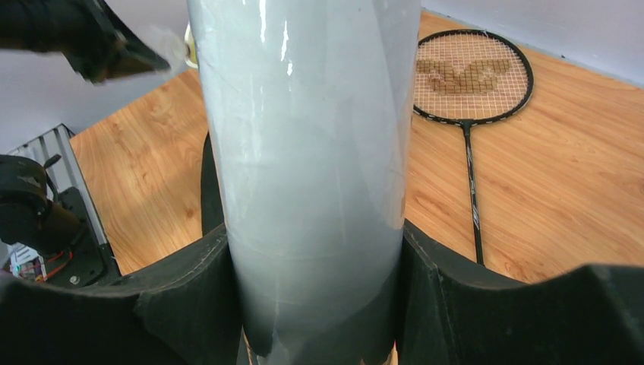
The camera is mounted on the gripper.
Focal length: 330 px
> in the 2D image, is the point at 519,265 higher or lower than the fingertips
Lower.
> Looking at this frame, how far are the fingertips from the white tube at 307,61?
9.4 cm.
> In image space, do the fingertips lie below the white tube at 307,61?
Yes.
